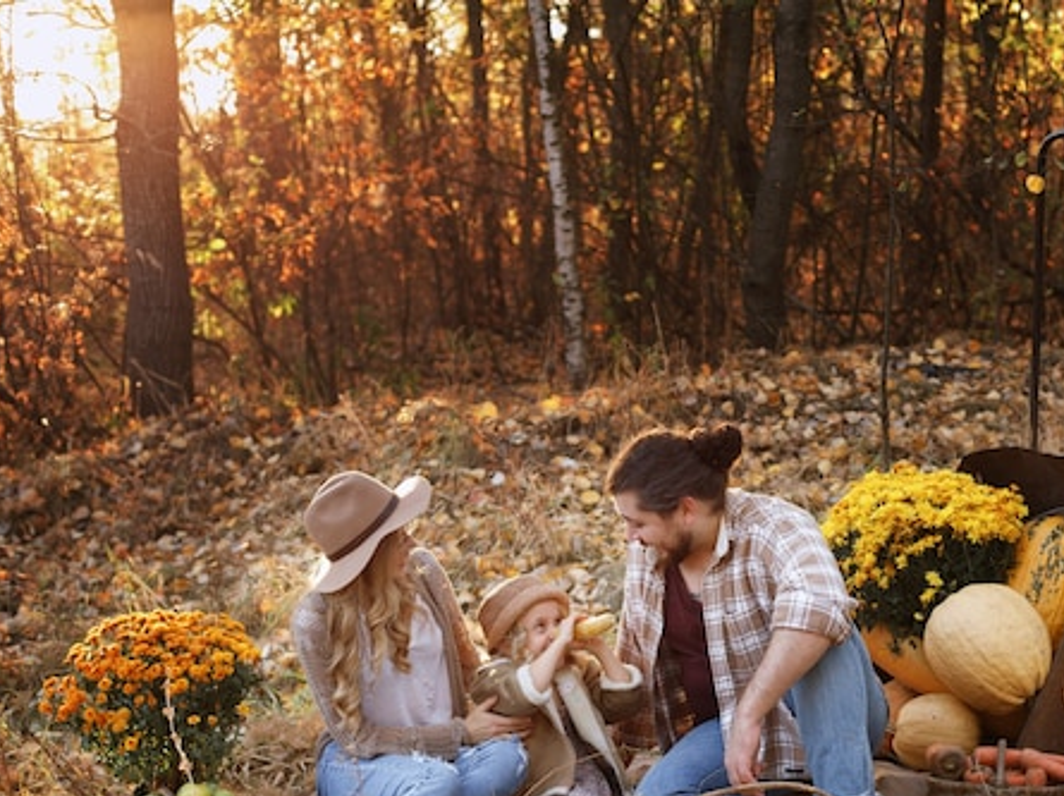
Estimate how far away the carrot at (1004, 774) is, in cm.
445.3
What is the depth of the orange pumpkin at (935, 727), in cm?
475.8
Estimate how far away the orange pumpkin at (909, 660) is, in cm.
494.9
